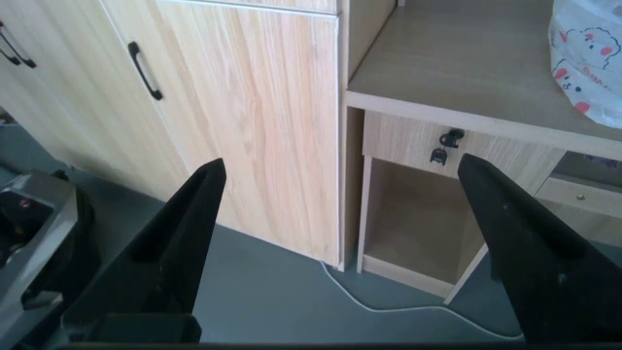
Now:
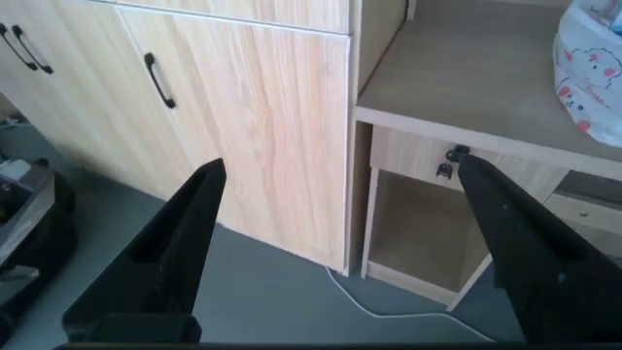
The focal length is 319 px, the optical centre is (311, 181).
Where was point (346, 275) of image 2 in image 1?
[341, 270]
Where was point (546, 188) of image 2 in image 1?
[543, 170]
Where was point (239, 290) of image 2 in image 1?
[233, 287]
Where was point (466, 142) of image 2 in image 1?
[461, 125]
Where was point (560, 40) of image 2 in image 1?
[555, 21]
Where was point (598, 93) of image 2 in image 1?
[595, 74]
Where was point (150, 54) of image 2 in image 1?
[134, 43]
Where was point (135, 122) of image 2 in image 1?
[122, 117]
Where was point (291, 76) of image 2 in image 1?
[279, 61]
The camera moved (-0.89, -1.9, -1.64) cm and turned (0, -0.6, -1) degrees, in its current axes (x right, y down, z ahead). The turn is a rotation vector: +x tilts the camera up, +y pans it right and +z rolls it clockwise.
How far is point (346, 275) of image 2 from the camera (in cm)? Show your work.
Match in image 1: (341, 270)
Lens distortion: small
Corrected for the turn = (341, 270) rotated by (0, 0.6, 1) degrees = (343, 271)
Parallax in y = 271 - 275 = -4 px, too small to triangulate
Depth ≈ 101.7 cm
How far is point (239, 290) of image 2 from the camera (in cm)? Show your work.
Match in image 1: (233, 287)
Lens distortion: small
Corrected for the turn = (233, 287) rotated by (0, 0.6, 1) degrees = (235, 285)
Parallax in y = 285 - 290 = -5 px, too small to triangulate
Depth ≈ 101.6 cm
